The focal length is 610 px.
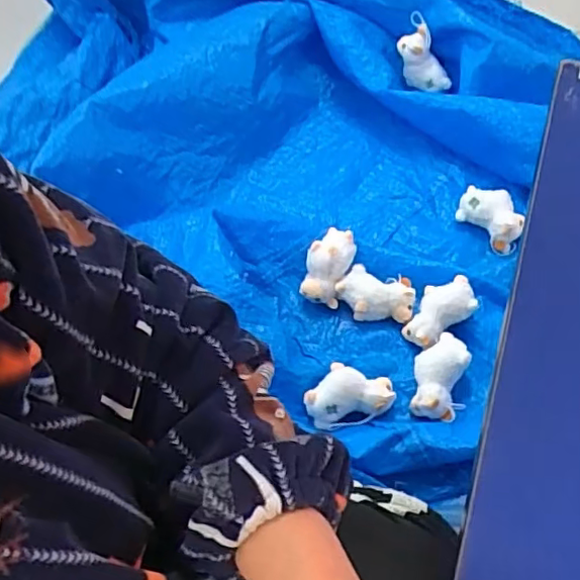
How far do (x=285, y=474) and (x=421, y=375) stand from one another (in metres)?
0.623

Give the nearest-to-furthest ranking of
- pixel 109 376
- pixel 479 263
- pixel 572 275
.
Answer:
pixel 109 376 < pixel 572 275 < pixel 479 263

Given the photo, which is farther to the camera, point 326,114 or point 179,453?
point 326,114

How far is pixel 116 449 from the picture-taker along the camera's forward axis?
0.289m

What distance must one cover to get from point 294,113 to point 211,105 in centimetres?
19.8

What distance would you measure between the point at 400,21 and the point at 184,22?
38.2 cm

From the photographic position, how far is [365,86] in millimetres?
1105

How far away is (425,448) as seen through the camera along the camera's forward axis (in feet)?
2.584

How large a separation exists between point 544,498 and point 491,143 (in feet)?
2.740

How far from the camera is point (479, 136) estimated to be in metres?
1.041

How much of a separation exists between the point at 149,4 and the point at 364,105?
420 mm

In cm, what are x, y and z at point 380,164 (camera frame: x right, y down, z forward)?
(16.5, -22.6, 110.6)

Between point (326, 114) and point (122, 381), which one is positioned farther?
point (326, 114)

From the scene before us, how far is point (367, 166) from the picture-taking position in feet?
3.631

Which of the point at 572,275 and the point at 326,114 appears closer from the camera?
the point at 572,275

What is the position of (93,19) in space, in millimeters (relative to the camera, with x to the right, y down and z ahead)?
(-342, -474, 1151)

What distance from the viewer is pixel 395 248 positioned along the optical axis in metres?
1.012

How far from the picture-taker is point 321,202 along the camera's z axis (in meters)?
1.059

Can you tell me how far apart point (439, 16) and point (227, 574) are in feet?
3.465

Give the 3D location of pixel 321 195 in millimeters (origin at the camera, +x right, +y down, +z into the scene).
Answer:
(58, -163, 1074)

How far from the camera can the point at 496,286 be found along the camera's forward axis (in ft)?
3.131

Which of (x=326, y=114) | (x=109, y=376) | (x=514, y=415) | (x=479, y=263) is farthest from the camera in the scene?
(x=326, y=114)

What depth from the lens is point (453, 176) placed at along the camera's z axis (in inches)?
42.69
